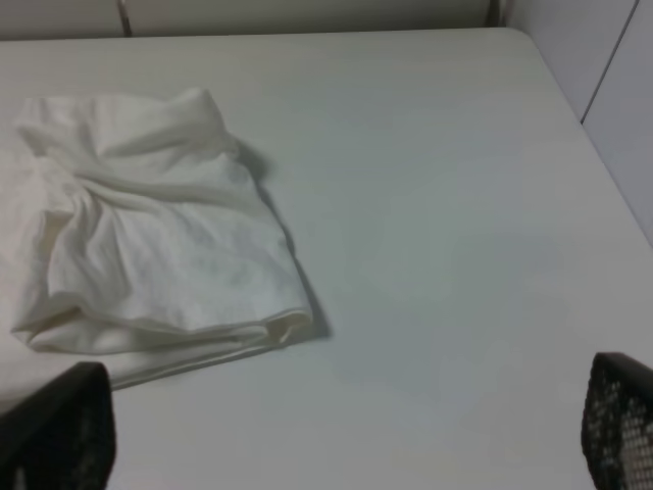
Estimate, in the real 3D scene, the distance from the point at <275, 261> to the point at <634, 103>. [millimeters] 322 mm.
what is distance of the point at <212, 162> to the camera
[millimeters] 494 mm.
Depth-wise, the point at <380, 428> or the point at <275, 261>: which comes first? The point at <380, 428>.
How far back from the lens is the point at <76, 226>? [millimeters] 416 mm.
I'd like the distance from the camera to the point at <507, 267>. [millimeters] 472 mm.
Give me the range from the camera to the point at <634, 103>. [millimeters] 510 mm.
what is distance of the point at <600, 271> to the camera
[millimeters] 471 mm.
